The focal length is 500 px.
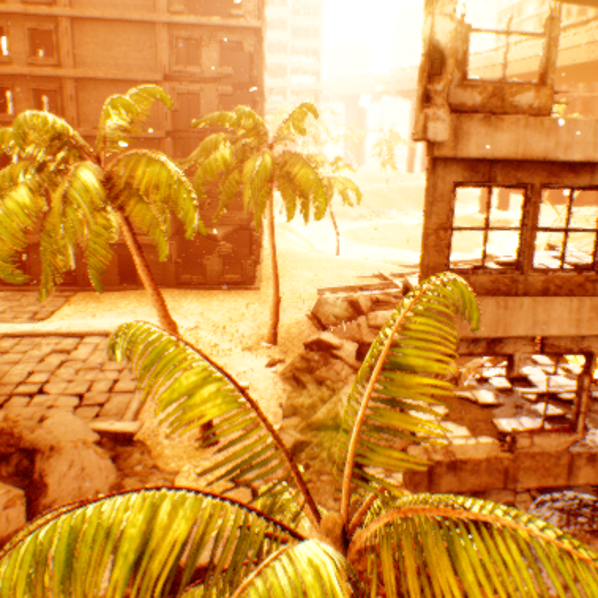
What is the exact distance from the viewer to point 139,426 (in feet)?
54.0

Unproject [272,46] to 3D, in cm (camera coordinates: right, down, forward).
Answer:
(-399, -3801, 7186)

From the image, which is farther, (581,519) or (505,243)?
(505,243)

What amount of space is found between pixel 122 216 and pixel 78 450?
7.04 meters

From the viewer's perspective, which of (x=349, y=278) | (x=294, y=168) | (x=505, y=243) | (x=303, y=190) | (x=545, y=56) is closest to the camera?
(x=545, y=56)

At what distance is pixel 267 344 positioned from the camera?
23.7m

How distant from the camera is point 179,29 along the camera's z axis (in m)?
26.8

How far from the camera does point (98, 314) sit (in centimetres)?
2805

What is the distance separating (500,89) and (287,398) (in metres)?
13.5

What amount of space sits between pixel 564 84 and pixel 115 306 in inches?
2306

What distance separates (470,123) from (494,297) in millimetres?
2941

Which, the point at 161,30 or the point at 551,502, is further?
the point at 161,30

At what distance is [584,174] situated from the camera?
775cm

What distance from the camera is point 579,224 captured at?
178 feet

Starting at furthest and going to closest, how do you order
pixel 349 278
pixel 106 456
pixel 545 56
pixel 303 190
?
pixel 349 278 > pixel 303 190 > pixel 106 456 > pixel 545 56

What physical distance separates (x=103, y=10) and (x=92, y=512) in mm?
29850

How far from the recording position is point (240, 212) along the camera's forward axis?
128ft

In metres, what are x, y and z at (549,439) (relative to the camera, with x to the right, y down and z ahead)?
(4.65, 2.54, 9.39)

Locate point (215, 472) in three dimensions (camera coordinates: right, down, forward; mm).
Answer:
(-2264, 4726, 15183)

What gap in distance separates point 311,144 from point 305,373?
52.2m

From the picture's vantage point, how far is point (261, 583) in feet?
8.71

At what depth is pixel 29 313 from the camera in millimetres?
27944

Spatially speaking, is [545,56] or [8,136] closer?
[545,56]
